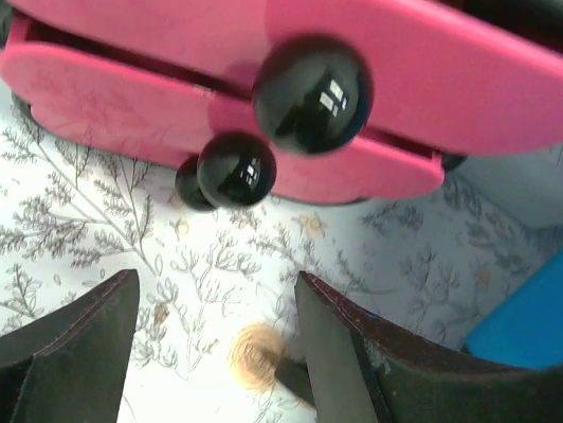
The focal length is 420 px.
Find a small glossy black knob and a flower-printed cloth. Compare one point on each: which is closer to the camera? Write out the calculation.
Small glossy black knob: pixel (312, 89), depth ≈ 9.7 cm
Flower-printed cloth: pixel (14, 217), depth ≈ 22.1 cm
Depths: 9.7 < 22.1
Answer: small glossy black knob
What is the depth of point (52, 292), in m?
0.221
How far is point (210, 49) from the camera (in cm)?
11.6
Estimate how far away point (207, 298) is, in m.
0.245
